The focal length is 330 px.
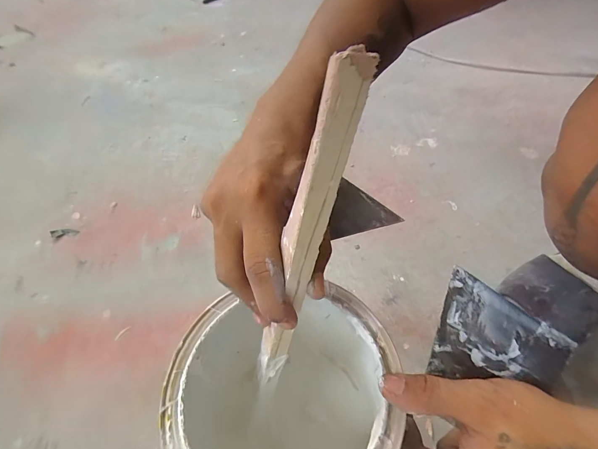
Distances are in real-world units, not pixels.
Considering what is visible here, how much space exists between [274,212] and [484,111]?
79.5 centimetres

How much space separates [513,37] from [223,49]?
0.907m

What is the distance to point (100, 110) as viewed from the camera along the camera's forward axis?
892mm

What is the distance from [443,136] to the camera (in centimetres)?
72.3

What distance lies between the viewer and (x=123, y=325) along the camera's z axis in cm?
47.9

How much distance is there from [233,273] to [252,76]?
88.7 centimetres

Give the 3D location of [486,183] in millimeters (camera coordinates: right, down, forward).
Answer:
(359, -80, 609)

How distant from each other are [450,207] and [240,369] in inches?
17.68

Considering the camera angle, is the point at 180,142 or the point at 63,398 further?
the point at 180,142

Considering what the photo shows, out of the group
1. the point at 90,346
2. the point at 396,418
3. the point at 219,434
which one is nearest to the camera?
the point at 396,418

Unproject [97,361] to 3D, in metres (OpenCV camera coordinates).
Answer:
(-0.268, 0.181, 0.451)

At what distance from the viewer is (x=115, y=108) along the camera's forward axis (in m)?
0.899

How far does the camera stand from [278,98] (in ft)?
0.767

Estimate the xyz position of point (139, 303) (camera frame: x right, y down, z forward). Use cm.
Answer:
(-23.7, 11.7, 49.9)

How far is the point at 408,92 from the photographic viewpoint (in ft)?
2.708

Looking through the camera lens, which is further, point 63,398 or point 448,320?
point 63,398

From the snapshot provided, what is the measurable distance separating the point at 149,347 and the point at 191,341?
26.0 cm

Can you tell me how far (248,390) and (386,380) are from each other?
23.3cm

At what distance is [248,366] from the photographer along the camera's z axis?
0.401 meters

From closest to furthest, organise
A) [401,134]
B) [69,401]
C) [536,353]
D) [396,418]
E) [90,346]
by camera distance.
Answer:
[396,418]
[536,353]
[69,401]
[90,346]
[401,134]

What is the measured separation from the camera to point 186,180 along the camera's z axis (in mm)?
657

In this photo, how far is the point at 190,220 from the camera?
0.597 meters
